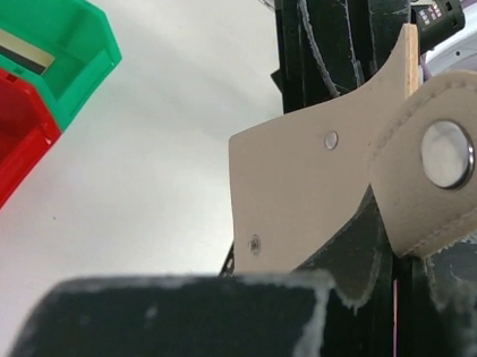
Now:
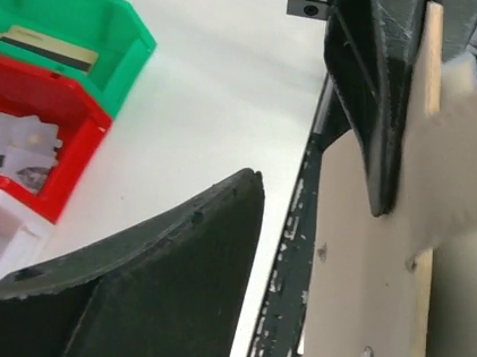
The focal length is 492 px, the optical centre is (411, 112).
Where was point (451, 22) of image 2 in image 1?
moved
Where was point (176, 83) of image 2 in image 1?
[133, 101]
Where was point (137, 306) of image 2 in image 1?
on the gripper
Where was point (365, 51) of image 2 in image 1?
moved
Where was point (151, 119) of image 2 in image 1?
[100, 136]
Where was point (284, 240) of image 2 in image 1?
hidden
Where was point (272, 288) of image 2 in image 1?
hidden
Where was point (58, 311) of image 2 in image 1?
on the gripper
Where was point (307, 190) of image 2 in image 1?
hidden
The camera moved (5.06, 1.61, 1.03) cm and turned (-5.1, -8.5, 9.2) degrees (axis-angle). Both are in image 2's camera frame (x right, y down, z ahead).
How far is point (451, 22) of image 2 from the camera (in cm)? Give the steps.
In image 1: it moved, so can't triangulate
Depth by eye ~ 15.8 cm
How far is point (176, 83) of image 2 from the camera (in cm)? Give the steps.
In image 1: (133, 101)
Lens distortion: small
With the camera's turn undone = (133, 101) rotated by (5.1, 8.5, -9.2) degrees = (220, 96)
Parallax in x = 220 - 176 = 44 px
Pixels from centre = 220 - 411 = -191 px
Depth = (focal length * move right - pixels from centre * move ahead) / parallax = (492 * 5.06 - (-191) * 1.03) / 44 = (2489.52 - (-196.73)) / 44 = 2686.25 / 44 = 61.1 cm
